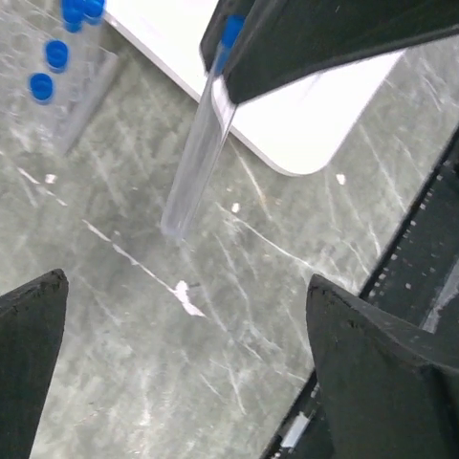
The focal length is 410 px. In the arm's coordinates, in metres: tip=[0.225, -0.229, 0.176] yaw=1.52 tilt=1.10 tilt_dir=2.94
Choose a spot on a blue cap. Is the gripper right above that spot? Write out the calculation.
Blue cap: at (56, 52)
Where the gripper would land: (132, 295)
Error right in the image: about -0.058 m
Error up in the image: about 0.127 m
Image right, in the arm's axes = (cos(yaw), sin(yaw)) = (cos(1.52), sin(1.52)) = (0.051, 0.999)
Image up, in the arm's axes = (-sin(yaw), cos(yaw)) = (-0.999, 0.051)
Move = error right * image right + error up * image up = -0.058 * (0.051, 0.999) + 0.127 * (-0.999, 0.051) = (-0.130, -0.051) m
Goal = tip + move = (0.225, -0.229) + (-0.130, -0.051) = (0.095, -0.280) m
Length of the move = sqrt((-0.130)^2 + (-0.051)^2) = 0.140 m
Lined up (within 0.02 m)? 0.140 >= 0.02, so no
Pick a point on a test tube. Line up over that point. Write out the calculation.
Test tube: at (208, 133)
Where the gripper would land: (132, 295)
Error right in the image: about 0.002 m
Error up in the image: about 0.050 m
Image right, in the arm's axes = (cos(yaw), sin(yaw)) = (cos(1.52), sin(1.52)) = (0.051, 0.999)
Image up, in the arm's axes = (-sin(yaw), cos(yaw)) = (-0.999, 0.051)
Move = error right * image right + error up * image up = 0.002 * (0.051, 0.999) + 0.050 * (-0.999, 0.051) = (-0.050, 0.005) m
Goal = tip + move = (0.225, -0.229) + (-0.050, 0.005) = (0.175, -0.224) m
Length of the move = sqrt((-0.050)^2 + 0.005^2) = 0.050 m
Lined up before moving (within 0.02 m)? 0.050 >= 0.02, so no
